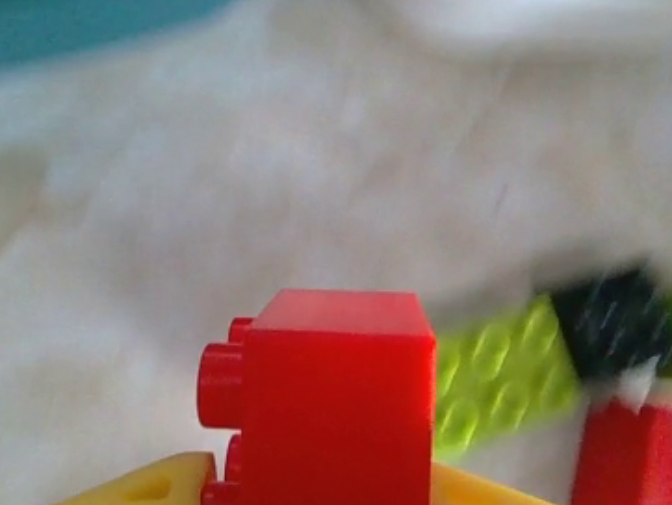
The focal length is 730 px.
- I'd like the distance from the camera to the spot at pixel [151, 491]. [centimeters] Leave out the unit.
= 8.3
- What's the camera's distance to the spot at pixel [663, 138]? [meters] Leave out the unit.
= 0.262
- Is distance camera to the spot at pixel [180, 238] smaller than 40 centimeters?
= Yes.
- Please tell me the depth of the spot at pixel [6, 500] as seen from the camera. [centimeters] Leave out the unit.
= 18.3
